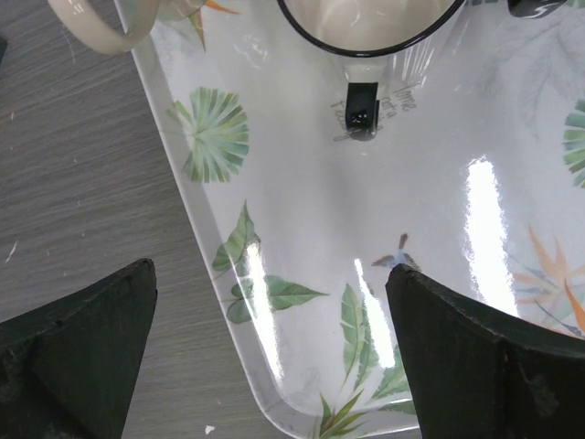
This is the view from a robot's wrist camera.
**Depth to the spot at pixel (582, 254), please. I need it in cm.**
24.5 cm

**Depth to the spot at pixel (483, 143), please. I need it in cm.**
25.1 cm

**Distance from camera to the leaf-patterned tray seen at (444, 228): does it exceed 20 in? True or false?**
false

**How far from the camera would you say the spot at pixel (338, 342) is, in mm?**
285 mm

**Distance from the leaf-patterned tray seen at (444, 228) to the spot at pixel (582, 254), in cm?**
8.1 cm

